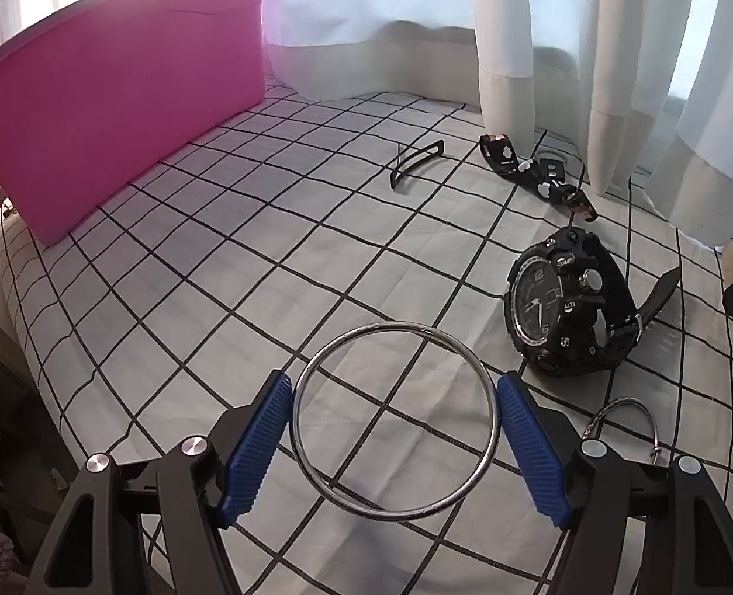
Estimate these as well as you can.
Question: Distance from camera to the spot at pixel (442, 369): does it exceed 4 in? Return JSON.
Answer: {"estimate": true}

Question: The black hair clip at pixel (418, 162) closer than the white curtains at pixel (600, 39)? Return JSON.
Answer: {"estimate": false}

Question: What is the distance between the black wristwatch at pixel (564, 311) and the white curtains at pixel (600, 39), measured point to point, in inches? Return JSON.
Answer: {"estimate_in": 7.8}

Question: does the black wristwatch at pixel (564, 311) sit closer to the lens than the pink tub at pixel (114, 110) does
Return JSON.
Answer: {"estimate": true}

Question: Quick one: depth of the checked cloth at pixel (220, 273), in inches? Return JSON.
Answer: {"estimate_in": 7.8}

Question: Which of the black strap at pixel (535, 180) and the spot at pixel (328, 420) is at the front, depth-wise? Return JSON.
Answer: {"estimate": "spot at pixel (328, 420)"}

Question: the depth at the spot at pixel (491, 514), in inches? Return JSON.
Answer: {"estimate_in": 4.5}

